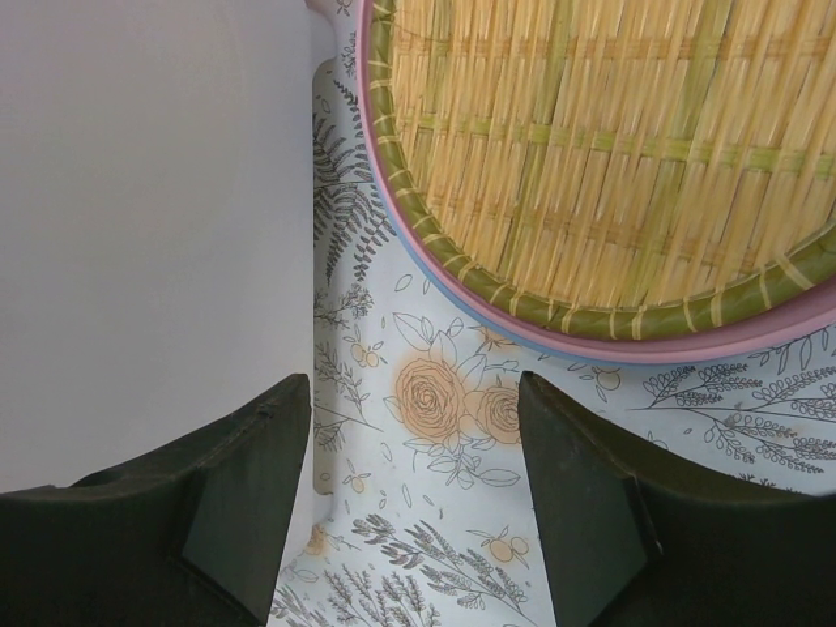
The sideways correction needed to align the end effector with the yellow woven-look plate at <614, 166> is 6 cm right.
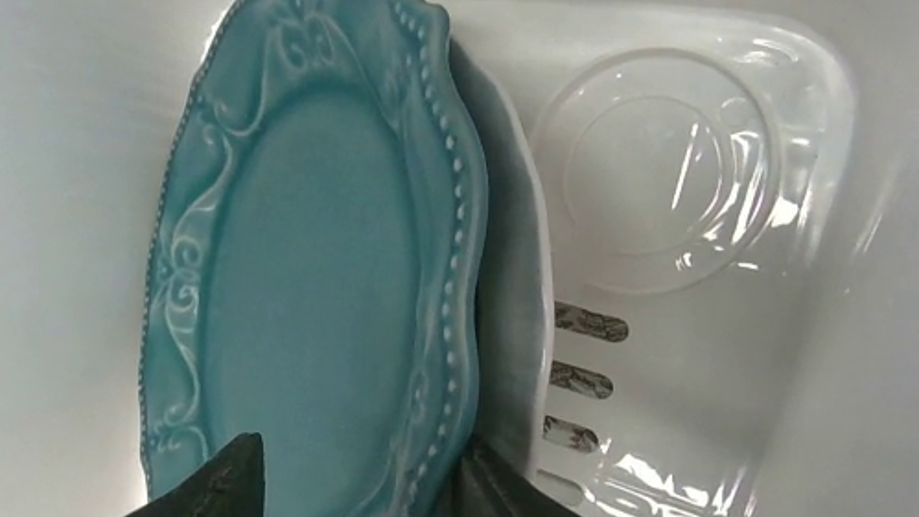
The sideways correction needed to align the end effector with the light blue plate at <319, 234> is 1 cm left.
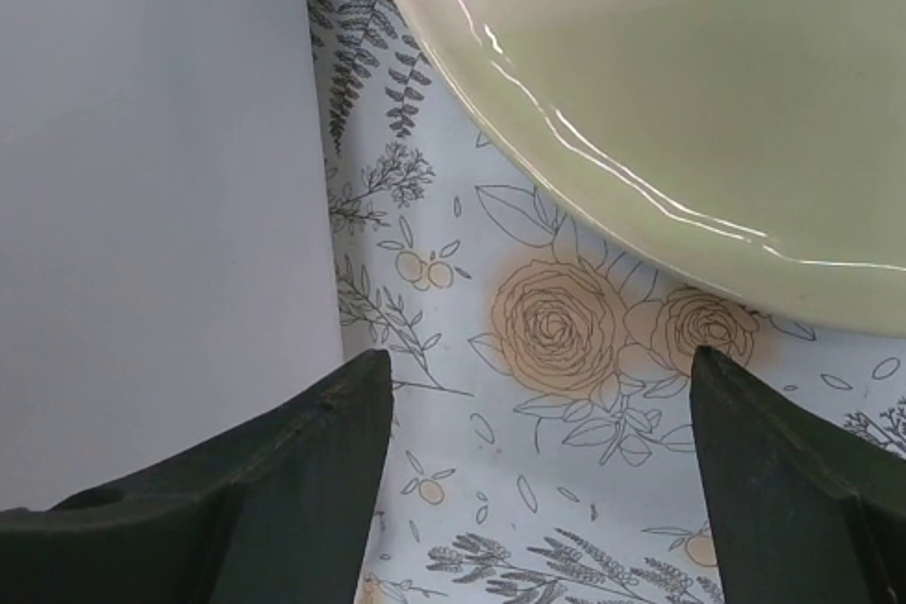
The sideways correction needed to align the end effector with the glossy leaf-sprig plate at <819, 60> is 5 cm right.
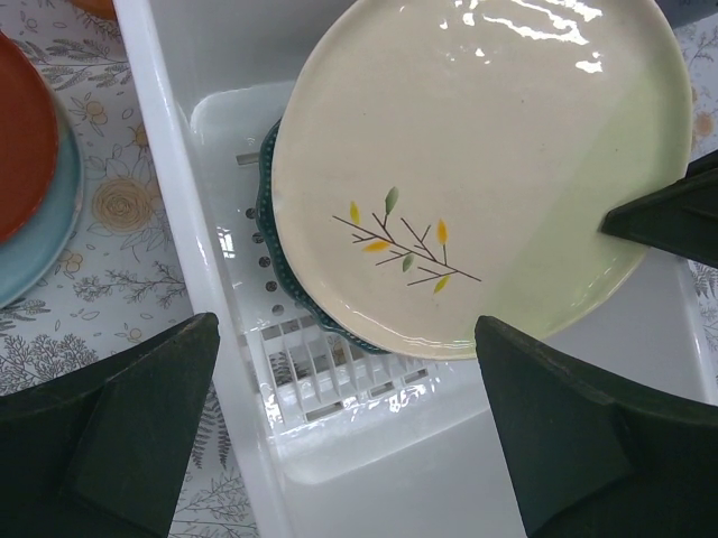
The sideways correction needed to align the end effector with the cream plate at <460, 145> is 6 cm right.
